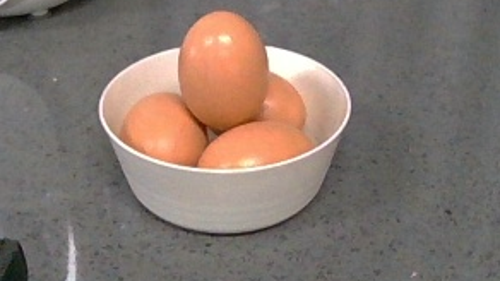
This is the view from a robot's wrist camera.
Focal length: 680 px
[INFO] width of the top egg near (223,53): 0.040 m
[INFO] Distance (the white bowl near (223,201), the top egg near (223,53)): 0.065 m
